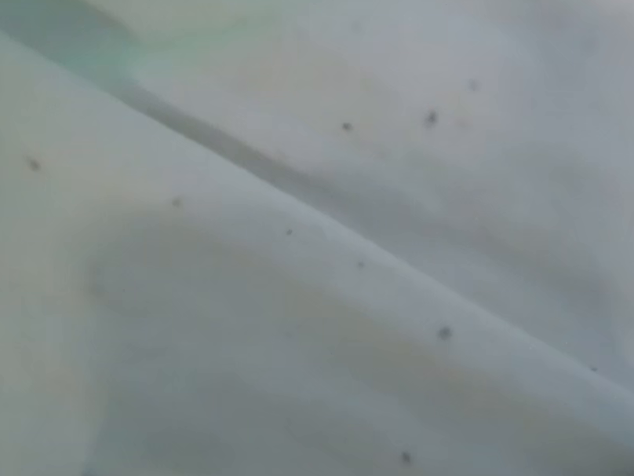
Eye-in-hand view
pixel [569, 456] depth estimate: 0.102 m
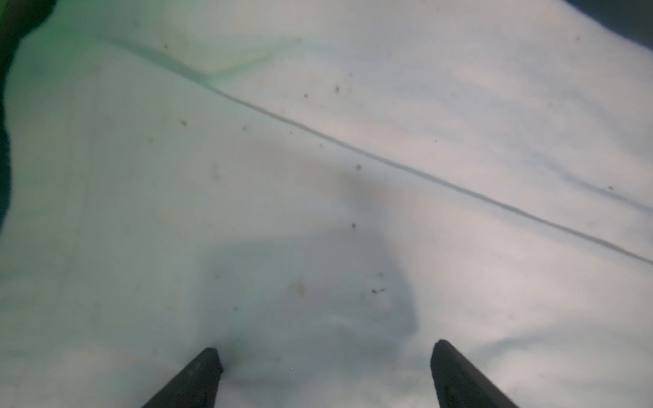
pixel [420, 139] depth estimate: 0.107 m
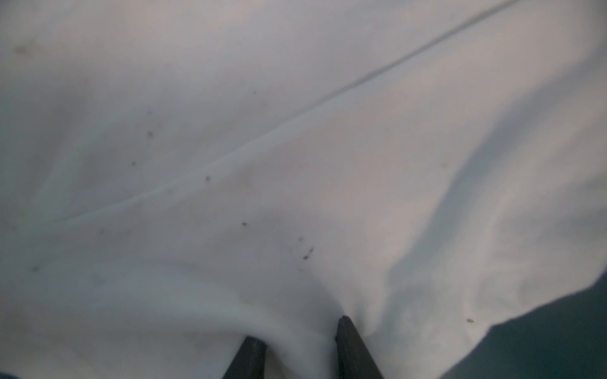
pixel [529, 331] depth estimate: 0.089 m
